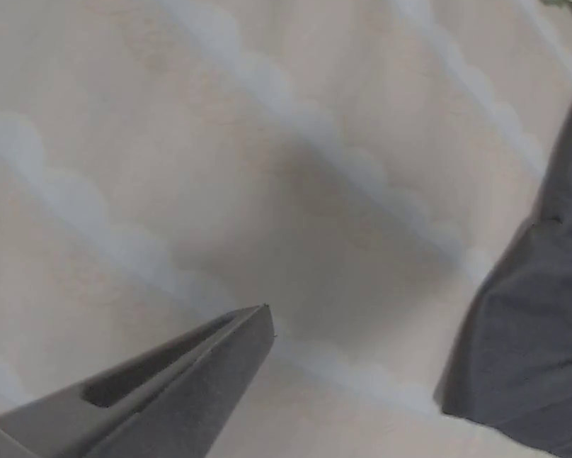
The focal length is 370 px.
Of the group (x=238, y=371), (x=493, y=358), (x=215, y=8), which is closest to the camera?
(x=238, y=371)

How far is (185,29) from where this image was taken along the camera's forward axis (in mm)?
128

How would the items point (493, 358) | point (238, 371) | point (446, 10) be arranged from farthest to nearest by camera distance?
point (493, 358) > point (446, 10) > point (238, 371)

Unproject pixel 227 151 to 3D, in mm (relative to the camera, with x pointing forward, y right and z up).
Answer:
(141, -22, 28)

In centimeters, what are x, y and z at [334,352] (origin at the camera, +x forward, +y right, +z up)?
(16.6, 1.9, -5.5)

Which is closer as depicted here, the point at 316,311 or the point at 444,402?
the point at 316,311

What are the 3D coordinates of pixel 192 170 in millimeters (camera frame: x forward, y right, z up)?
(139, -35, 20)

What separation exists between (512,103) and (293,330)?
0.541ft

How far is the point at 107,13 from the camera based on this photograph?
12.1cm

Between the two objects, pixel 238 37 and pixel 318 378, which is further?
pixel 318 378

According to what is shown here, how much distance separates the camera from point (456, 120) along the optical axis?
162mm

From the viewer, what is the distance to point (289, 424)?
0.549ft

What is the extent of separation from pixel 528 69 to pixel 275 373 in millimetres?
211

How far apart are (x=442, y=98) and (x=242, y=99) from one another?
0.094 meters

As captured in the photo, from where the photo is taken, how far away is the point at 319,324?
16.2cm

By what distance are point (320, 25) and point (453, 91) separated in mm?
75

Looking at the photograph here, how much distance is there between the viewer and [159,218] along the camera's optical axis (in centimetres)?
14.0

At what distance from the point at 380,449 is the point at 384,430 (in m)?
0.012

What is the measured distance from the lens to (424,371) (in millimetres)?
182

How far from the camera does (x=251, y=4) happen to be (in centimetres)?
13.1

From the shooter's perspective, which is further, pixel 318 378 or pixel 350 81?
pixel 318 378

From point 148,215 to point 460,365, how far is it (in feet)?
0.526

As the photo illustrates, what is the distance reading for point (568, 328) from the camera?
188 mm
